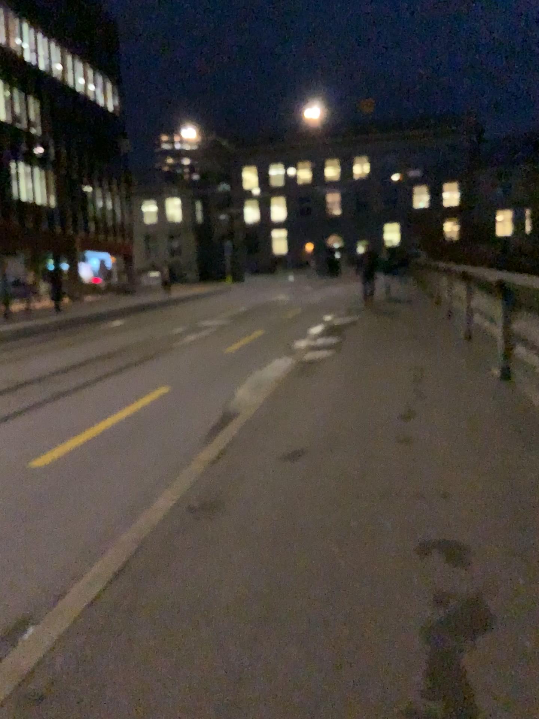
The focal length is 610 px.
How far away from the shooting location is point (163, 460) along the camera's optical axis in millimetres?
4770

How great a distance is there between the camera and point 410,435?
476 centimetres

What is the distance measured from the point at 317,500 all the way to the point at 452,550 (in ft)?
3.16

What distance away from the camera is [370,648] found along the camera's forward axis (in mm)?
2211

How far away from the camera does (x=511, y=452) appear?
4.11 metres

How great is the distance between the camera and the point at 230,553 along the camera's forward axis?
3039 millimetres

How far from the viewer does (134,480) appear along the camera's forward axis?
4.40 metres

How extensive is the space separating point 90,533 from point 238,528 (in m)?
0.93

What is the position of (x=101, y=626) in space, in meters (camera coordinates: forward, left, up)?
(2.50, 0.69, -1.13)

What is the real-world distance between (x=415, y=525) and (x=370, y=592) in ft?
2.28

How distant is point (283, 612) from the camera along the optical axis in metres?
2.49

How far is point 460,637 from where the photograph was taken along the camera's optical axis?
2.22 metres

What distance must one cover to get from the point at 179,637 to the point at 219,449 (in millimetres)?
2530

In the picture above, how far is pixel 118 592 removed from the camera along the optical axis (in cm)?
275

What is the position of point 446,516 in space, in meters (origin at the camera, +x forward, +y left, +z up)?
(3.24, -0.95, -0.88)

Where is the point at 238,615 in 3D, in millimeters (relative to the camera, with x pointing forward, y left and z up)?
(2492, 122, -1082)

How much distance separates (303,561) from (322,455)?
1.62 meters
